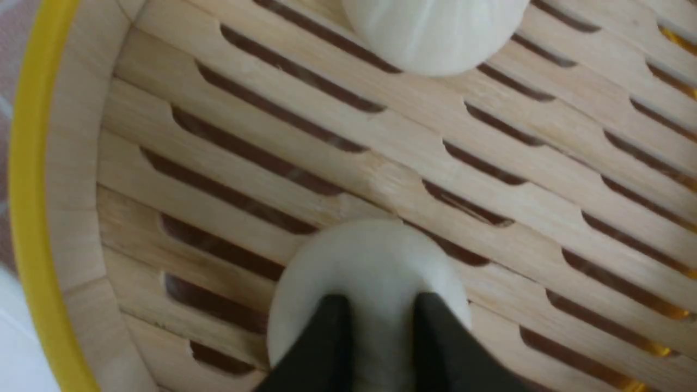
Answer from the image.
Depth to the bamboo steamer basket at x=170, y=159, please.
137mm.
